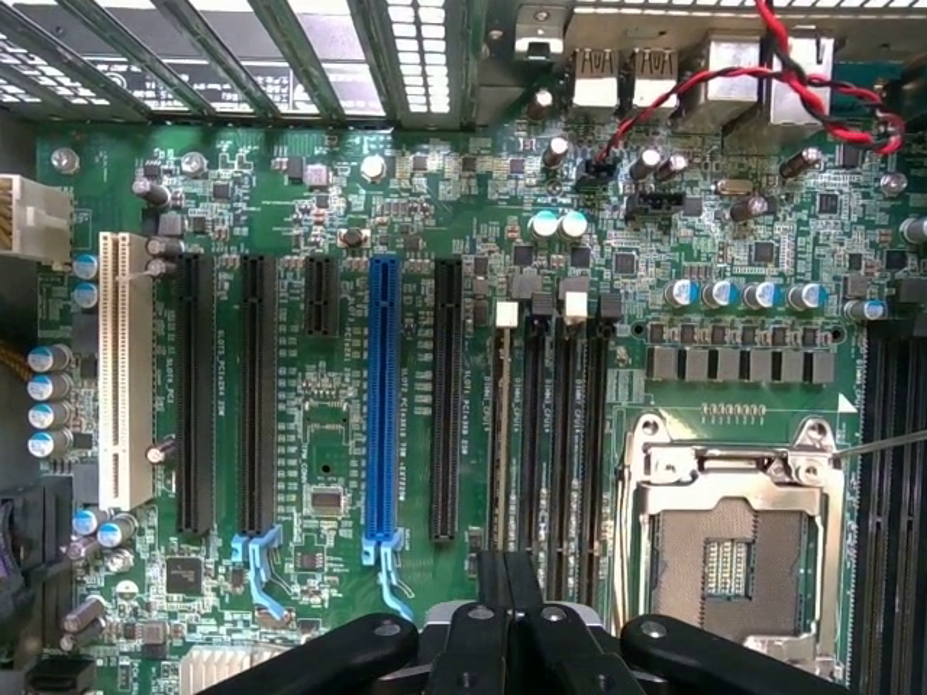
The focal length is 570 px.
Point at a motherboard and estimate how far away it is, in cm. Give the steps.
Position in the image: (371, 358)
Edge pixels: (44, 405), (864, 391)
Apparent size = sqrt((864 - 44)^2 + (405 - 391)^2) = 820 px
True size: about 27.2 cm
Depth = focal length * true size / apparent size = 570 * 27.2 / 820 = 18.9 cm
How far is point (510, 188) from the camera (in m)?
0.189
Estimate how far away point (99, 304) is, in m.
0.185
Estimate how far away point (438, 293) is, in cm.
18.1
